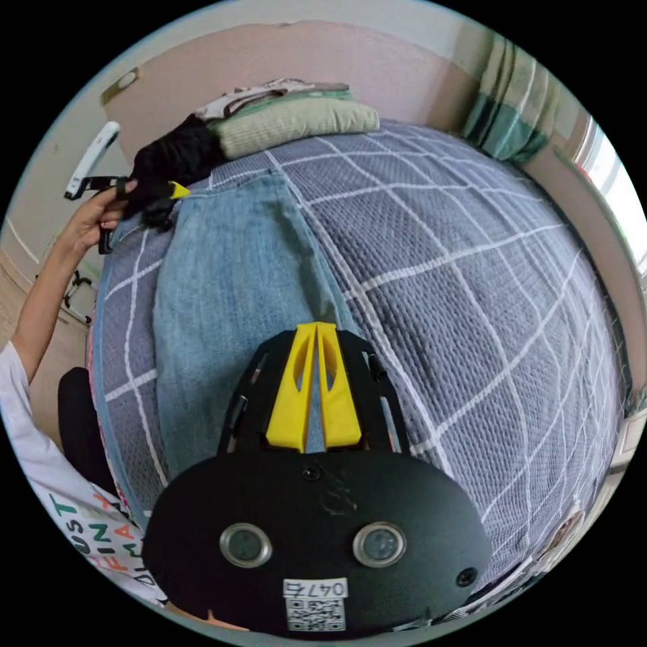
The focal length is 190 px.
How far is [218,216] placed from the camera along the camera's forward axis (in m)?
0.226

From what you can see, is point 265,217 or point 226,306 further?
point 265,217

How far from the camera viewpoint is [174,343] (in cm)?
15.3

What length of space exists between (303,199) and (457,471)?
0.405 m

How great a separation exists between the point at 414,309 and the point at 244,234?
0.747 ft

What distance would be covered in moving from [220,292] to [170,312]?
61mm

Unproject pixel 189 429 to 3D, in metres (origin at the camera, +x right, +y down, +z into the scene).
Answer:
(-0.125, 0.094, 0.132)

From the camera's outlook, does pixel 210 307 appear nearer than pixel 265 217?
Yes

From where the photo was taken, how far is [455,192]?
0.287 meters

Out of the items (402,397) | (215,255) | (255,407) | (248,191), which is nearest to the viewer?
(255,407)

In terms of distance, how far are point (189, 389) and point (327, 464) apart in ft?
0.526

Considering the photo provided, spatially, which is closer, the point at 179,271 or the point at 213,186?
the point at 179,271

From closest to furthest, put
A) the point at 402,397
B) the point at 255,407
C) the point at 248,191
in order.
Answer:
the point at 255,407 < the point at 402,397 < the point at 248,191

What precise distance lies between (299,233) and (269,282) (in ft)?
0.229

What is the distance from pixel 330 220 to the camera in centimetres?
23.1

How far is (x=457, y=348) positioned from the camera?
0.592 ft

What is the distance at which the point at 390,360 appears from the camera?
172 mm

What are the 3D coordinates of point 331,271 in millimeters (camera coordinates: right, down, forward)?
(6, -62, 202)

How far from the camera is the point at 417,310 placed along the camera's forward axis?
18.9 centimetres

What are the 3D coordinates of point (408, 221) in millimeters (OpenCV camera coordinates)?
(120, -154, 236)

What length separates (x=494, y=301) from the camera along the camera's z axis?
0.663 feet

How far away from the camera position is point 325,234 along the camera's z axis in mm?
223

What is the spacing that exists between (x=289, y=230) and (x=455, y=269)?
0.222 meters
